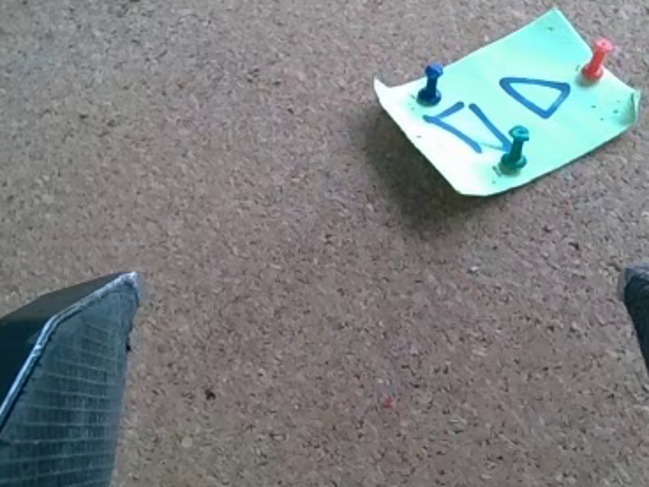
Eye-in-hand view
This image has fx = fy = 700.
In camera coordinates, the point at 588,168 has a depth of 21.2 cm.
As the crow flies, the point at 415,262 to the point at 588,168 is 6.3 cm.
Measured from the camera, the point at 618,383 is 17.8 cm away.
Looking through the camera, the point at 106,200 is about 22.0 cm away.
Seen from the camera, the point at 639,194 lies at a depth of 20.6 cm.
